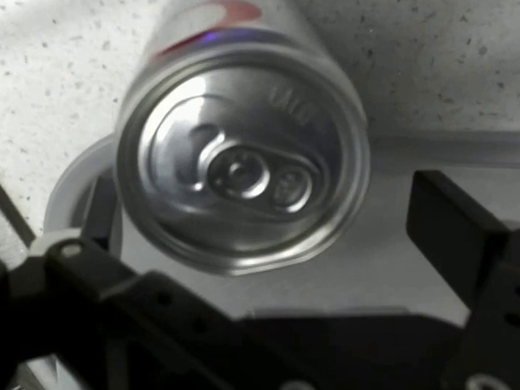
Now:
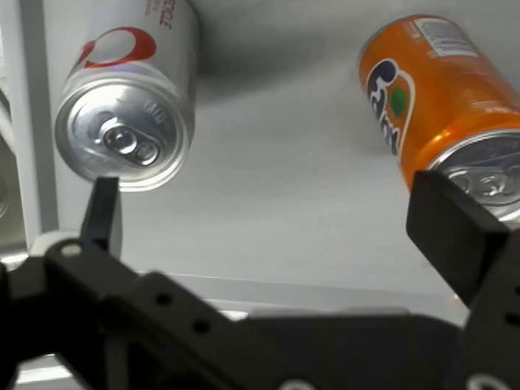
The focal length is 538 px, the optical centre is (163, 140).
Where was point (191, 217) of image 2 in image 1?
out of view
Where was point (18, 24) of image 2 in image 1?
hidden
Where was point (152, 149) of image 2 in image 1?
moved
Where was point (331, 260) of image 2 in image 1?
out of view
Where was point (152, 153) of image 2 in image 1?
moved
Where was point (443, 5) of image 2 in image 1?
out of view
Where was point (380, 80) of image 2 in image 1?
hidden
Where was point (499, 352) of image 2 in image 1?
on the gripper
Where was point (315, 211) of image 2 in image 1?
out of view
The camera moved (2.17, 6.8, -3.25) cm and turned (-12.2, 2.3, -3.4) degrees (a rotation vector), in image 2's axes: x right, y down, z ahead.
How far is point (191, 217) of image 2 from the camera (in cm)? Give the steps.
Same point in image 1: out of view, so can't triangulate
Depth by eye ~ 38.0 cm
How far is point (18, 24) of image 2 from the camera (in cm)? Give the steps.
Same point in image 1: hidden, so can't triangulate
Depth by eye ~ 28.3 cm
